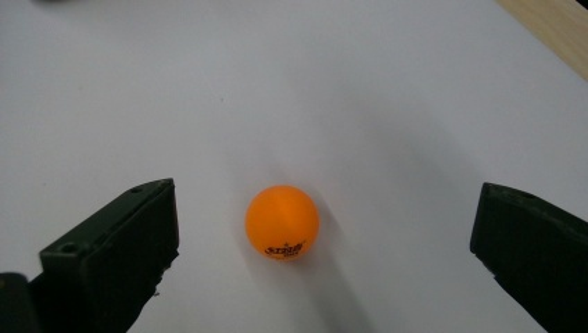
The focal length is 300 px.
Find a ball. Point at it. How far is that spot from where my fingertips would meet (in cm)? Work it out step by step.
Where the fingertips would meet: at (317, 183), depth ≈ 11.2 cm
Ball: at (282, 224), depth ≈ 14.8 cm
Forward = object depth - fingertip depth = 14.8 - 11.2 = 3.6 cm
Right of the fingertips ≈ -1.4 cm
Down from the fingertips ≈ 2.2 cm
Total distance = √(forward² + right² + down²) = √(3.6² + (-1.4)² + 2.2²) = 4.4 cm
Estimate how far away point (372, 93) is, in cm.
22.0
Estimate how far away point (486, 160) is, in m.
0.201
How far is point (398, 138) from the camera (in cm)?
20.7
